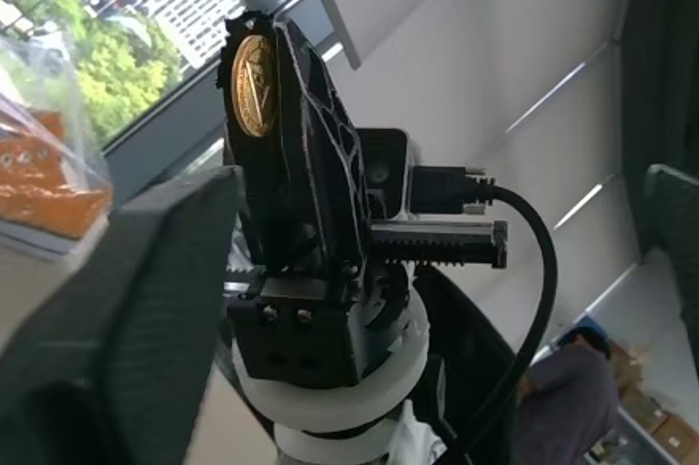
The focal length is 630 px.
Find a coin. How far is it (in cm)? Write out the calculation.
Position in the image: (253, 83)
Endpoints: (253, 35), (253, 135)
Span in the image = 135 − 35 = 100 px
True span ≈ 2.5 cm
Depth = focal length × true span / span in the image = 630 × 2.5 / 100 = 15.8 cm
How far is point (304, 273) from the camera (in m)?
0.188
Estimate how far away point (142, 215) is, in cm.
7.6
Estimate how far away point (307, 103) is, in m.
0.164
